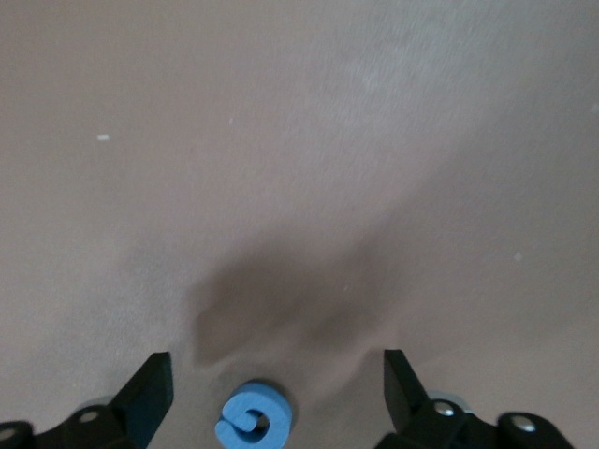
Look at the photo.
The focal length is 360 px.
Using depth, how far is the point at x=571, y=321 from the blue letter @ x=254, y=417? Approximately 14.2 cm.
how far away is the point at x=536, y=323 from the camera in this shot Approximately 15.3 cm.
What distance separates the point at x=92, y=60 from the camera? Approximately 15.2 cm.
Please tell me the depth of the blue letter @ x=254, y=417 as seen from the camera. Approximately 15.7 cm.
Depth to the point at x=97, y=46, please. Approximately 15.1 cm.
what depth is the point at x=512, y=133 at Approximately 14.6 cm.
I'd like the distance from the camera to the point at x=571, y=321. Approximately 15.2 cm.
